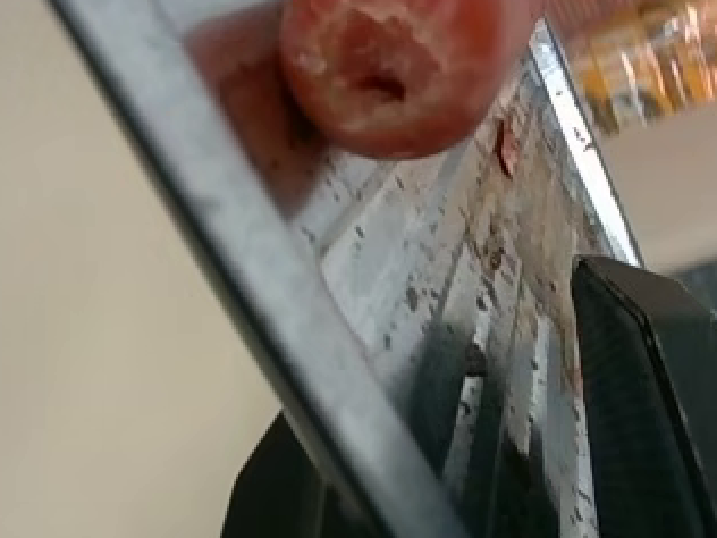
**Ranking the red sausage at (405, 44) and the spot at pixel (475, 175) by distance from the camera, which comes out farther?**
The spot at pixel (475, 175), by depth.

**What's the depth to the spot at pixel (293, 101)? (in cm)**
Close to 6.9 cm.

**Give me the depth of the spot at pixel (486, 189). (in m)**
0.114 m, roughly.

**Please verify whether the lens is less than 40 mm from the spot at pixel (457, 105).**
no

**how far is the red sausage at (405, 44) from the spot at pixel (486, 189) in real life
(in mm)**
I get 51 mm.

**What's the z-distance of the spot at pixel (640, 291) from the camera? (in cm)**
I'd say 8.1 cm.

